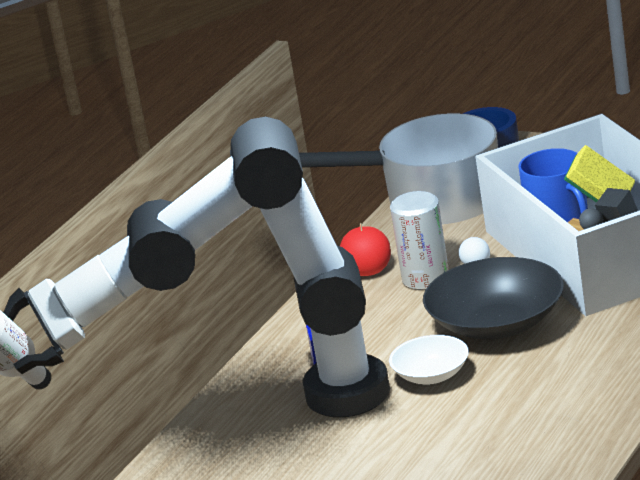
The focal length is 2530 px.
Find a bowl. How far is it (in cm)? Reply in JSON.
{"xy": [429, 359], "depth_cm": 327.1}
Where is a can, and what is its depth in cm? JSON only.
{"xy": [419, 238], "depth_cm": 340.6}
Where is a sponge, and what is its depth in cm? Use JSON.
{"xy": [596, 174], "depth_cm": 342.0}
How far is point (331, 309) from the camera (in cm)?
312.2
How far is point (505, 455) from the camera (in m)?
3.052
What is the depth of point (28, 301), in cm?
316.3
